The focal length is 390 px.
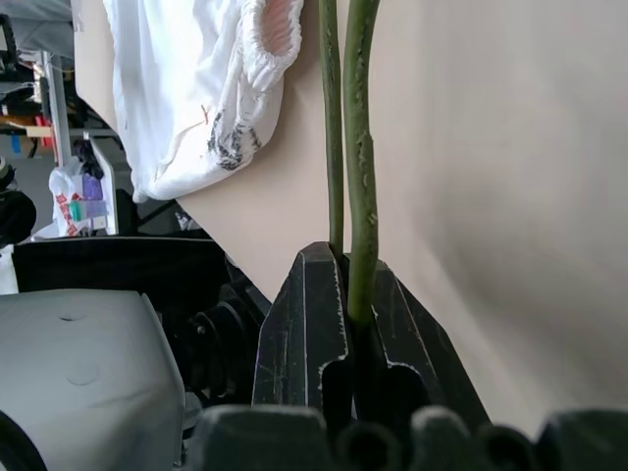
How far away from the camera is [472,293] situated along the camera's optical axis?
0.371 feet

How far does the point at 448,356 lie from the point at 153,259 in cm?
84.9

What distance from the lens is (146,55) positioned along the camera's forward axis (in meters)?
0.314

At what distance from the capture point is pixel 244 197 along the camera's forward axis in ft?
0.722

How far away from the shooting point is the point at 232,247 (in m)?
0.238

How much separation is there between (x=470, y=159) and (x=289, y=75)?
0.306ft

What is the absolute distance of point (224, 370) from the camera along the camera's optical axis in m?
0.333

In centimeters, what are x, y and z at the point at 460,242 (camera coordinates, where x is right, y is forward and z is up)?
(4.4, 11.4, -0.3)

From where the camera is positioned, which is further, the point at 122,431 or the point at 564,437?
the point at 122,431

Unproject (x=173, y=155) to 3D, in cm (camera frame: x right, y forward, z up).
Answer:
(-8.9, 24.8, 5.0)

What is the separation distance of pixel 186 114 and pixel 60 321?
0.596ft

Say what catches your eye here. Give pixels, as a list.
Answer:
- wire (360, 147)

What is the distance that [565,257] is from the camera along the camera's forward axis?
9.2 cm

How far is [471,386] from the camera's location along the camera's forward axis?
5.8cm

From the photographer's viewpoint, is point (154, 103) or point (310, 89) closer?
point (310, 89)

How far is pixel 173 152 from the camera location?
9.68 inches

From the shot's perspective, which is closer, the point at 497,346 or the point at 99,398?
the point at 497,346

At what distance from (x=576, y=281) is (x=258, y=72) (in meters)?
0.131
